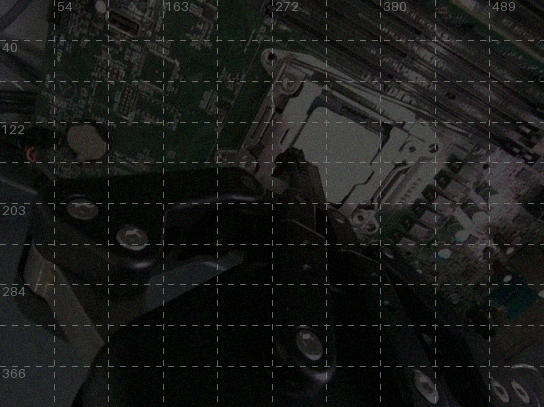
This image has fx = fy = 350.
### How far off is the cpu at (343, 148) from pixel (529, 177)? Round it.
~11 centimetres

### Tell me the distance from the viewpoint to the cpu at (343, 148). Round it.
~17 centimetres

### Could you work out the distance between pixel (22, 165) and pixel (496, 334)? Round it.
~30 centimetres

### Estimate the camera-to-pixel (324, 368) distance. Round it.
~6 centimetres

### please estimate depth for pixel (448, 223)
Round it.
~20 centimetres

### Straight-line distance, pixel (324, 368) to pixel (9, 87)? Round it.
~22 centimetres

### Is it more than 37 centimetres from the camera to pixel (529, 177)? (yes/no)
No

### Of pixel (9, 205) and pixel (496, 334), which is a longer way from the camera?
Pixel (496, 334)

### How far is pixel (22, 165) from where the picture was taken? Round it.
~20 centimetres

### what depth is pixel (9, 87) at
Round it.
~19 centimetres

